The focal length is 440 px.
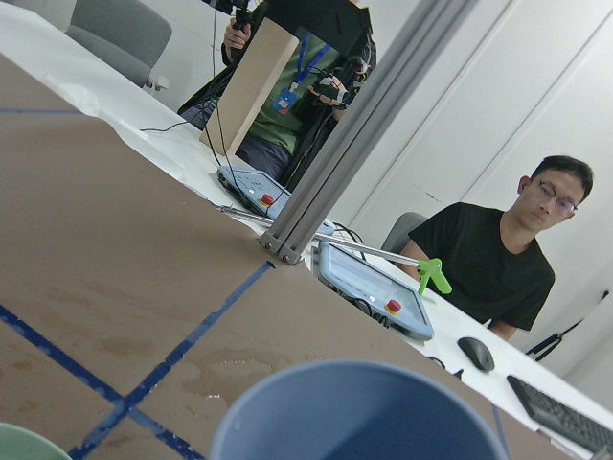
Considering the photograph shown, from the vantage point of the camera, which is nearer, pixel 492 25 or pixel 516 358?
pixel 516 358

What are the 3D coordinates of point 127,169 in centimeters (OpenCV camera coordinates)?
(-26.1, -8.6, 64.4)

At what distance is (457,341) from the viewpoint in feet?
3.689

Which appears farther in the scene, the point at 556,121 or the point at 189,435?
the point at 556,121

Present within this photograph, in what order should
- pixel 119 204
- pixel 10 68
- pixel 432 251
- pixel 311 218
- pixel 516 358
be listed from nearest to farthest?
pixel 119 204 < pixel 311 218 < pixel 10 68 < pixel 516 358 < pixel 432 251

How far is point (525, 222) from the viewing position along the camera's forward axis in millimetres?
1462

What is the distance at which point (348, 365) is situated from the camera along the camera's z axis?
226 millimetres

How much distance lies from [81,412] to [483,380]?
0.925m

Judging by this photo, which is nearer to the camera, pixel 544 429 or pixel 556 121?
pixel 544 429

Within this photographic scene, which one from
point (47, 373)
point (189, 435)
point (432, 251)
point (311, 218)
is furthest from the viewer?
point (432, 251)

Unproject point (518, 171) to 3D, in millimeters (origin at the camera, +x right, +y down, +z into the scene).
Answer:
(1156, -315, 2428)

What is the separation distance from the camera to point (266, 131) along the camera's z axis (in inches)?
62.92

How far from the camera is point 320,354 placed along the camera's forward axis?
52.2 centimetres

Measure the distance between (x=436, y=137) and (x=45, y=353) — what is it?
2409mm

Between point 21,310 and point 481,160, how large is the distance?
2462 millimetres

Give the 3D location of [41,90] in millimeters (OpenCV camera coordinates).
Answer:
(-425, -220, 706)

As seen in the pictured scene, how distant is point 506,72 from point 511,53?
9.7cm

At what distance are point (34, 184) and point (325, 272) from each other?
58.5cm

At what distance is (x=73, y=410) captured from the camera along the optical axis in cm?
29.4

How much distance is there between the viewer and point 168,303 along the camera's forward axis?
0.444m

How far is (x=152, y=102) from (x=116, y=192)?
3.030ft

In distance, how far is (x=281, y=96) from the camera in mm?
1580

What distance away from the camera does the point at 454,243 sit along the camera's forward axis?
4.977 feet
